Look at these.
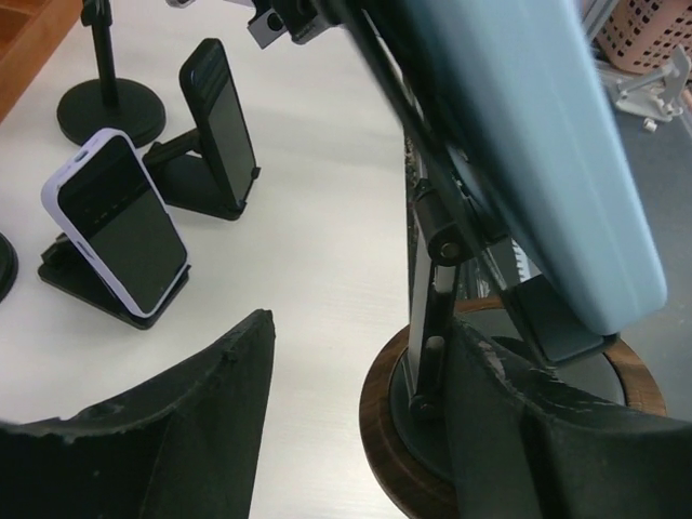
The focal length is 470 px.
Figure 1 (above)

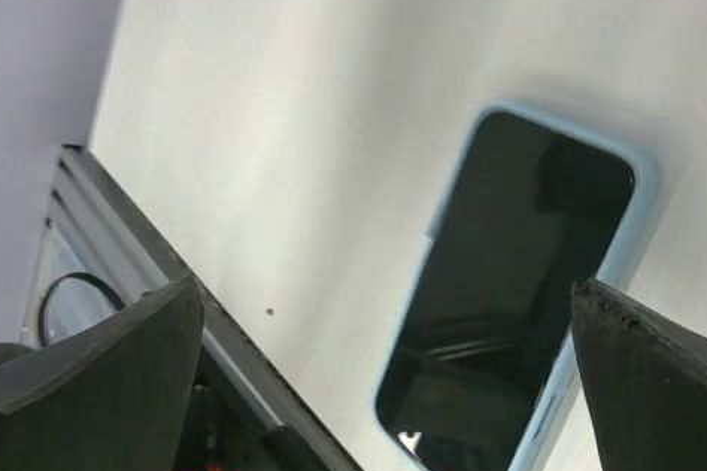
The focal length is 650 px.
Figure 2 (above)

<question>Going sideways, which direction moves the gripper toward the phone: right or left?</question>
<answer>right</answer>
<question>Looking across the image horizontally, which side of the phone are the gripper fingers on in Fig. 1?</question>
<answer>left</answer>
